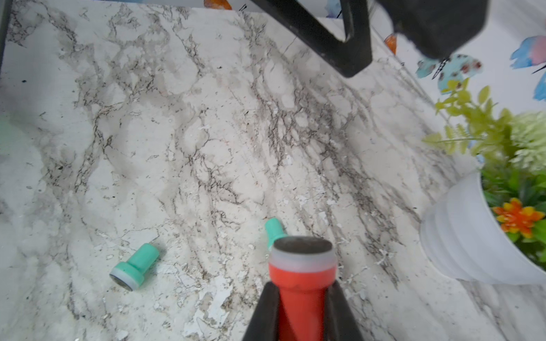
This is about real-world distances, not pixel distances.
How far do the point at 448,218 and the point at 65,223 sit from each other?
1.340ft

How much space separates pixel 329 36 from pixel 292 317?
0.344ft

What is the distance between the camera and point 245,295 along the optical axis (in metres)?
0.242

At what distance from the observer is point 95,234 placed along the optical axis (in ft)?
0.805

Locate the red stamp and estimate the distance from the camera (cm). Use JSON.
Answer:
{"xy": [300, 277], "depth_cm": 8.3}

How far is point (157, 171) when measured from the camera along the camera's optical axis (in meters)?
0.288

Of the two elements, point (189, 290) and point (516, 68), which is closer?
point (189, 290)

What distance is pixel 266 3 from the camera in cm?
9.2

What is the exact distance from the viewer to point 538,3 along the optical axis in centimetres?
33.6

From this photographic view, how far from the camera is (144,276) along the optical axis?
0.235 meters

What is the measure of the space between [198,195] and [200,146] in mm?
65

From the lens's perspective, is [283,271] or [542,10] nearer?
[283,271]

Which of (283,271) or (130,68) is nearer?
(283,271)

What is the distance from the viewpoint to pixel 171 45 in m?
0.397

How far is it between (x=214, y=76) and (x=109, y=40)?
0.158 meters

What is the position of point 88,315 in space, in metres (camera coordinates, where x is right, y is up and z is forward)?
(-0.153, -0.113, 0.216)

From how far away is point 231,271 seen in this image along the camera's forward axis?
0.251 meters

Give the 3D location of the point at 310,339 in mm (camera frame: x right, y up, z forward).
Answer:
(14, -56, 84)
